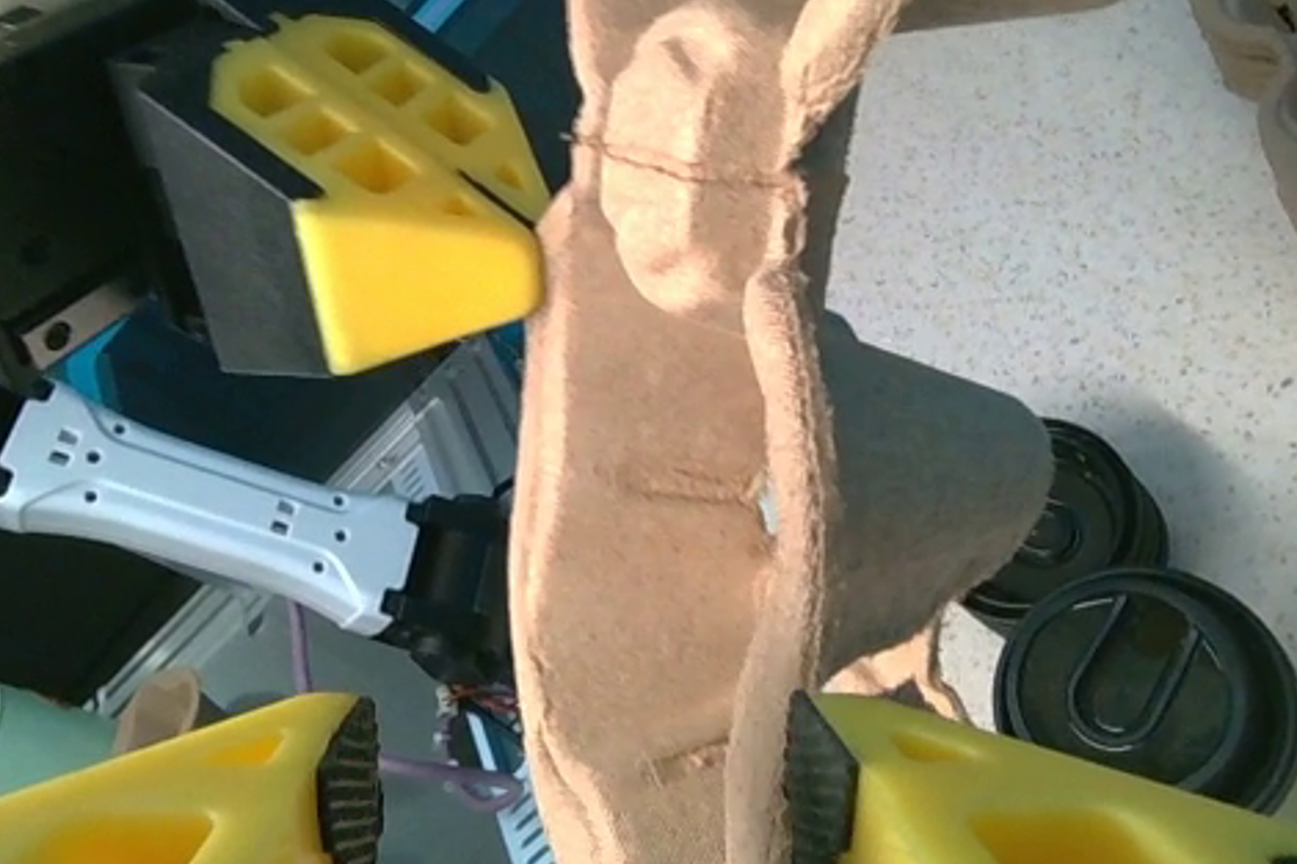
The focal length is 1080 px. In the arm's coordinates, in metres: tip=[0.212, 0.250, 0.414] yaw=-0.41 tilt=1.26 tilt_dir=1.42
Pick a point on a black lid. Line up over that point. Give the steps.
Black lid: at (1146, 674)
Spot straight below the gripper: (774, 832)
Offset right in the picture: about -0.002 m
Offset up in the picture: about 0.103 m
Picture right, in the arm's axes = (cos(yaw), sin(yaw)) = (cos(-0.41), sin(-0.41)) = (0.917, -0.399)
Picture up, in the arm's axes = (-sin(yaw), cos(yaw)) = (0.399, 0.917)
Move = offset right * picture right + offset up * picture up = -0.002 * (0.917, -0.399) + 0.103 * (0.399, 0.917) = (0.039, 0.095) m
Target = tip + move = (0.212, 0.250) + (0.039, 0.095) = (0.251, 0.345) m
Length of the move = sqrt(0.039^2 + 0.095^2) = 0.103 m
Lined up before moving (within 0.02 m)? 0.103 >= 0.02, so no
